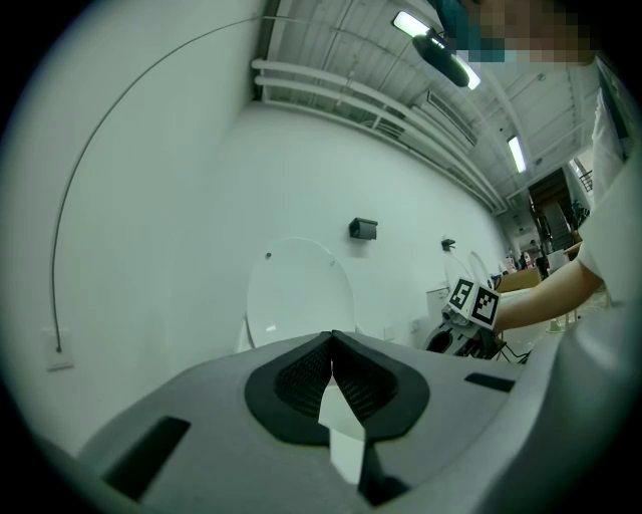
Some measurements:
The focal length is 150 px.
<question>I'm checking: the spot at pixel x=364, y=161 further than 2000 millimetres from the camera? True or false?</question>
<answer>false</answer>
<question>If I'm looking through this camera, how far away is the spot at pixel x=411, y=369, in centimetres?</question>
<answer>5.5 centimetres or so.</answer>
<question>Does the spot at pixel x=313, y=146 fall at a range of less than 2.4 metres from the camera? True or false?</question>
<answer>true</answer>
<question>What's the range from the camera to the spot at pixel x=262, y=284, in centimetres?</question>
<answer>Approximately 44.0 centimetres.</answer>
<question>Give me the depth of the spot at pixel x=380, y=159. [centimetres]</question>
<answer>I'd estimate 138.9 centimetres.</answer>
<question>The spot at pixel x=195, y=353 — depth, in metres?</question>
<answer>It's roughly 0.560 metres from the lens.</answer>
